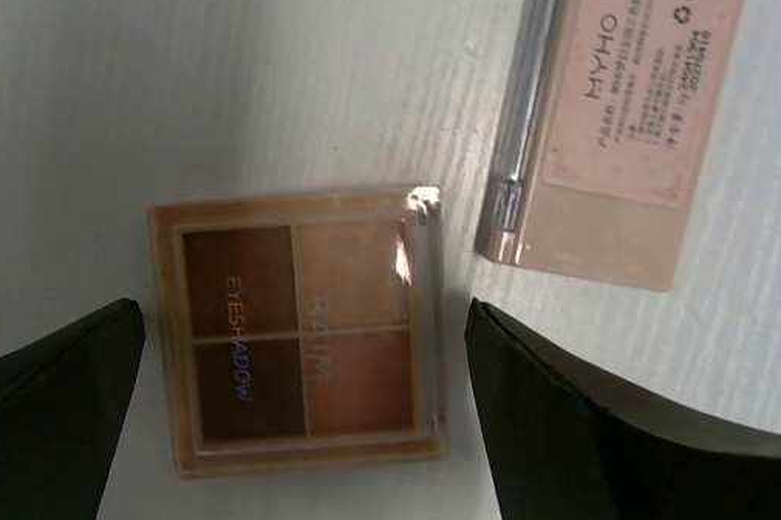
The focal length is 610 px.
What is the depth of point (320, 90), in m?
0.145
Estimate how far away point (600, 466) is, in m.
0.078
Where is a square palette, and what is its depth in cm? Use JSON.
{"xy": [299, 301], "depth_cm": 14.9}
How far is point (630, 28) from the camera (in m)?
0.137
